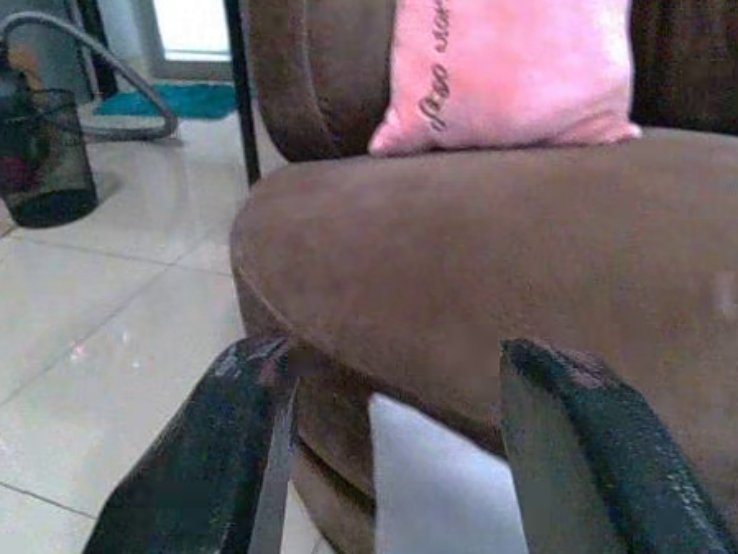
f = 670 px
**Has the spot at pixel 673,194 got more than 90 cm of space between it and the camera? Reply YES or NO.**
NO

**Work out how far the spot at pixel 571,212 is from the camera's viewpoint. Use centimetres. Roughly is fine.**
54 cm

**In this image, which is closer: the spot at pixel 627,9 or the spot at pixel 327,362?**
the spot at pixel 327,362

**For this image, is the camera closer to the spot at pixel 590,270 or not, when compared with the spot at pixel 33,452? Reply YES or NO.**
YES

**What is the depth value of the spot at pixel 589,41? Use centimetres. Roughly is fine.**
65 cm

**How long would a straight line from the spot at pixel 590,270 to the spot at pixel 327,362 be? Use centimetres. Roughly is fine.**
20 cm

**Q: distance between the spot at pixel 571,212 and the spot at pixel 589,41? Use centimetres. Roughly is fine.**
21 cm

